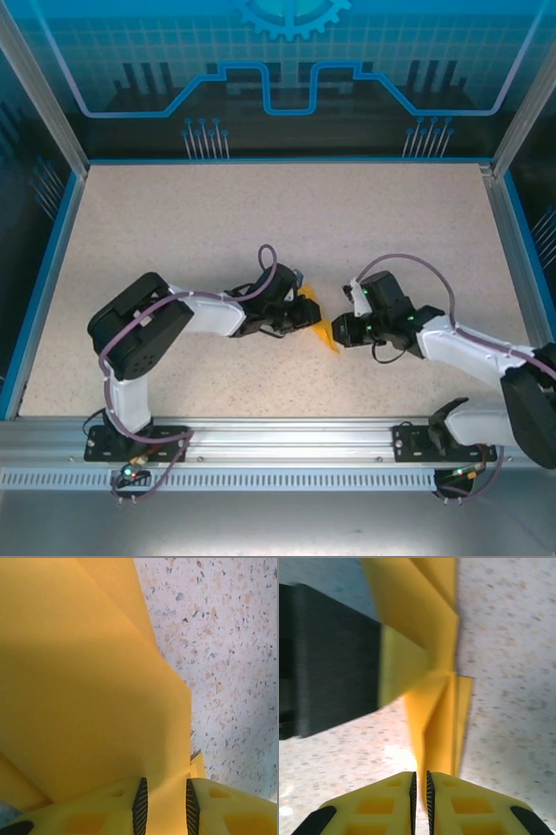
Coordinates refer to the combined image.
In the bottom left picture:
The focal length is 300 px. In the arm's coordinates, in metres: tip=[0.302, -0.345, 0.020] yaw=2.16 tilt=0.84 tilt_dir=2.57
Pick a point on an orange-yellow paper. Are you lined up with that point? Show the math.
Orange-yellow paper: at (56, 669)
Spot straight below the gripper: (152, 784)
Offset right in the picture ≈ -0.031 m
Offset up in the picture ≈ 0.041 m
Picture right, in the arm's axes = (cos(yaw), sin(yaw)) = (cos(2.16), sin(2.16)) = (-0.556, 0.831)
Picture up, in the arm's axes = (-sin(yaw), cos(yaw)) = (-0.831, -0.556)
Move = offset right · picture right + offset up · picture up = -0.031 · (-0.556, 0.831) + 0.041 · (-0.831, -0.556) = (-0.017, -0.049) m
Target = tip + move = (0.302, -0.345) + (-0.017, -0.049) = (0.285, -0.394) m
Length of the move = √((-0.017)² + (-0.049)²) = 0.052 m
Lined up (within 0.02 m)? 0.052 ≥ 0.02, so no
